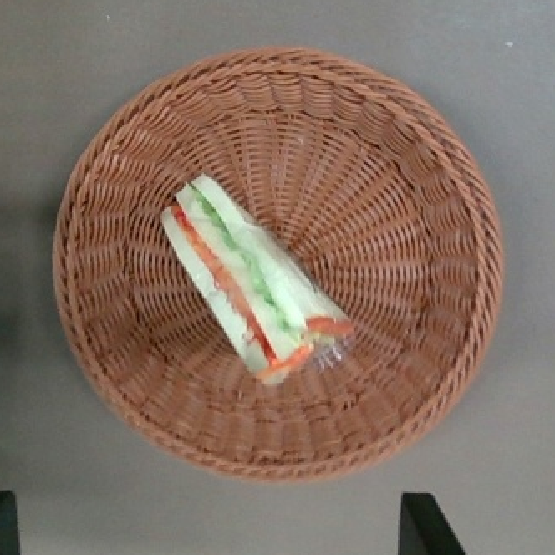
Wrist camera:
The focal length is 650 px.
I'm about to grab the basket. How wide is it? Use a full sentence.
The basket is roughly 29.1 centimetres across.

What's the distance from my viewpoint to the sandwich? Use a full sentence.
The sandwich sits 37.8 centimetres from the camera.

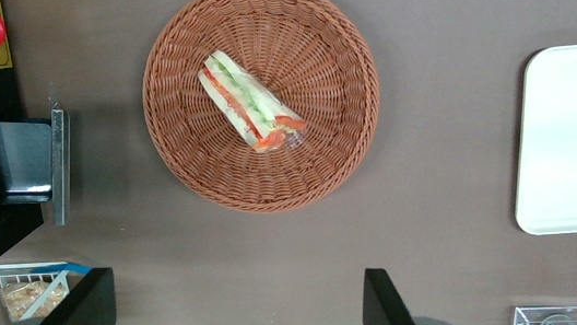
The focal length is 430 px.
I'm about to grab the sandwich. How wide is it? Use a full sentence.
The sandwich is roughly 5.7 centimetres across.

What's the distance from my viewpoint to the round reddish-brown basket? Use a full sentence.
The round reddish-brown basket sits 54.0 centimetres from the camera.

